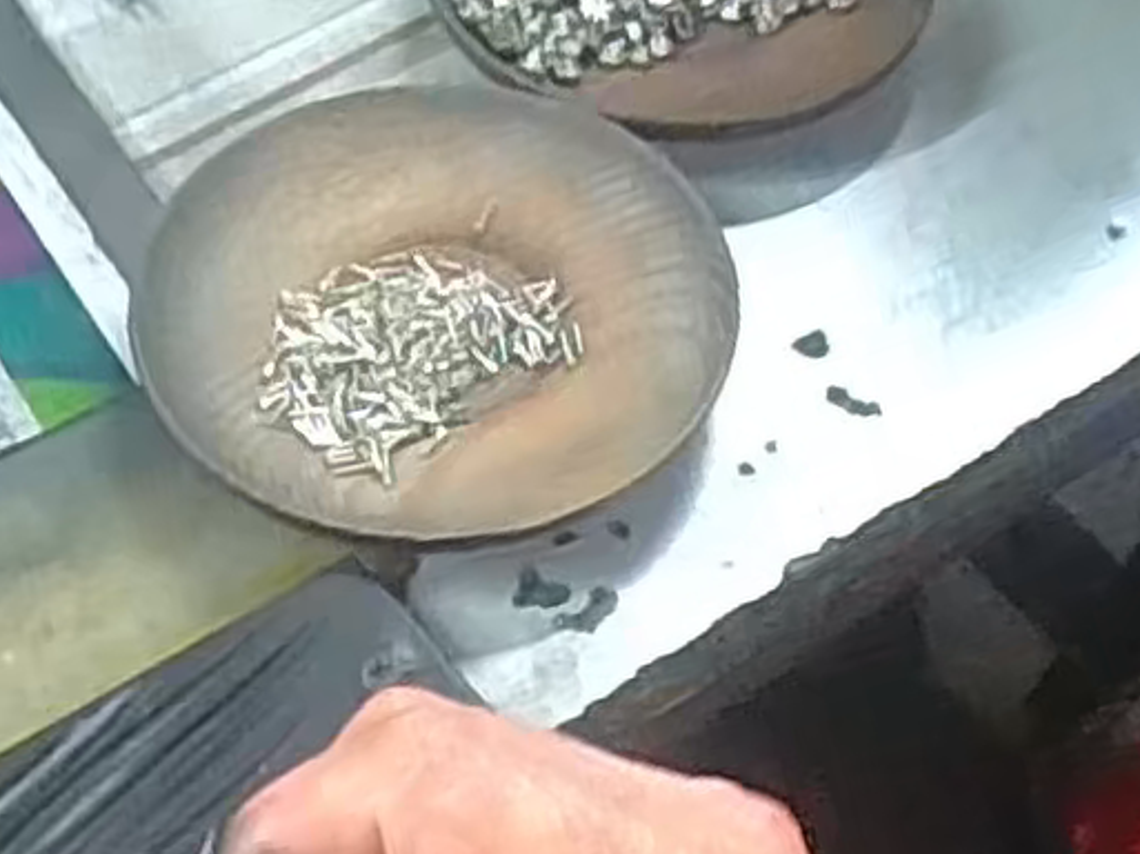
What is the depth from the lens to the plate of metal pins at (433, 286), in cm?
30.2
